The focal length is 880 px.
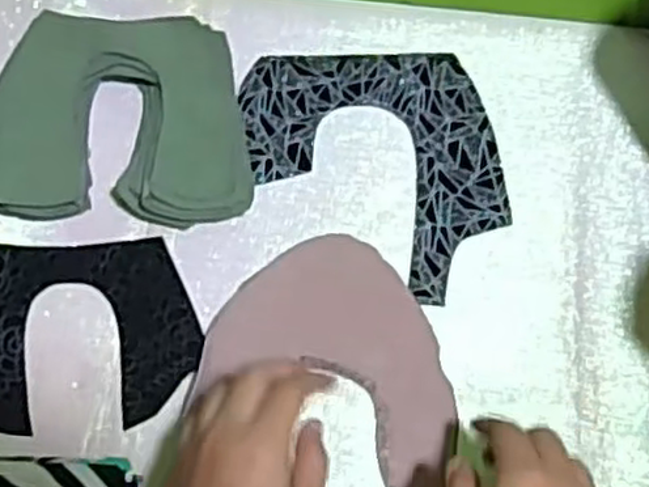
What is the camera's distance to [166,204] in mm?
539

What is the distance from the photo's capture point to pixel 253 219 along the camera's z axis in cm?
57.1

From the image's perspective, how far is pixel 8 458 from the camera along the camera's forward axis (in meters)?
0.494

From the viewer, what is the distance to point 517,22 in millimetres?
609

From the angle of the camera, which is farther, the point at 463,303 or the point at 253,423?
the point at 463,303

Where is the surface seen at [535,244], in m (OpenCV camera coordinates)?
(0.135, 0.000, 0.564)

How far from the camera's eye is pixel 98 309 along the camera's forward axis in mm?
544

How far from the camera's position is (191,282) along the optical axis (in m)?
0.551

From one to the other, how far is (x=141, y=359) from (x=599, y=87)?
1.160 ft

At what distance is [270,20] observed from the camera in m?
0.610

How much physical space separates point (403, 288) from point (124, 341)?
175 millimetres

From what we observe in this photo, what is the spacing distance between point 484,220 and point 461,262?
3.3 cm

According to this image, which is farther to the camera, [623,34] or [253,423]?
[623,34]

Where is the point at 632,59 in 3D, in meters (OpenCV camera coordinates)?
(0.213, -0.127, 0.607)

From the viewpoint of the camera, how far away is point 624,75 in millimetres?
605

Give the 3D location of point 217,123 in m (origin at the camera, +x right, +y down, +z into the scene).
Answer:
(-0.069, -0.077, 0.565)

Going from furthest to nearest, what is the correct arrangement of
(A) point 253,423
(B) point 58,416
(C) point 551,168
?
(C) point 551,168
(B) point 58,416
(A) point 253,423

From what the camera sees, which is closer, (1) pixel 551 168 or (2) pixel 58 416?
(2) pixel 58 416

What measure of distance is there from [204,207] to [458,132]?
177 mm

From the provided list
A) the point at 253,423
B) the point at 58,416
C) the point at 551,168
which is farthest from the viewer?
the point at 551,168

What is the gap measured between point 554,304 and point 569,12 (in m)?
0.206

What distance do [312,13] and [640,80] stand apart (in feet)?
0.759

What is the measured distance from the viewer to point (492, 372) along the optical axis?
0.533 metres
